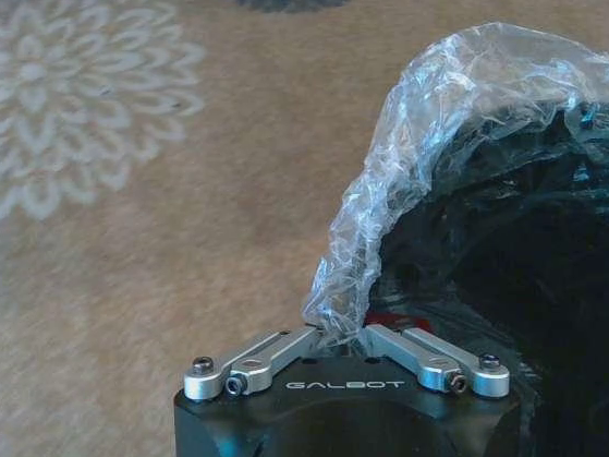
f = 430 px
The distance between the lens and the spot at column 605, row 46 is 78.8 cm.
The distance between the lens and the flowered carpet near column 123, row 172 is 53.1 cm.
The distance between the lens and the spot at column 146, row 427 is 42.1 cm.
